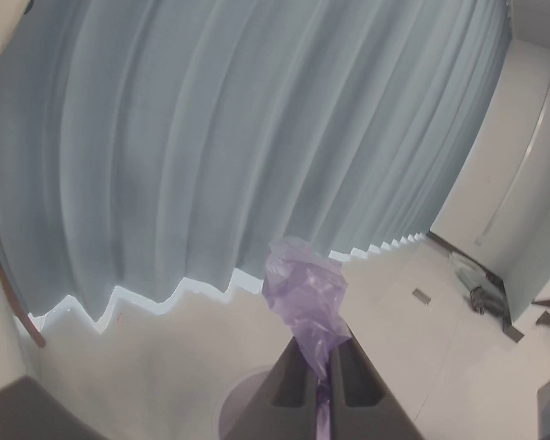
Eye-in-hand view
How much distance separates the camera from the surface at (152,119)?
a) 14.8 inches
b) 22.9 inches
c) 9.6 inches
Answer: a
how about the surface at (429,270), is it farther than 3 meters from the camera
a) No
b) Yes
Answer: a
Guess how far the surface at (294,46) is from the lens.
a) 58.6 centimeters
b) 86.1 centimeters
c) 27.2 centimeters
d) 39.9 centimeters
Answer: d
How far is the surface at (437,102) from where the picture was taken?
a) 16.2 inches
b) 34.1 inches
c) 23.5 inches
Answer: b
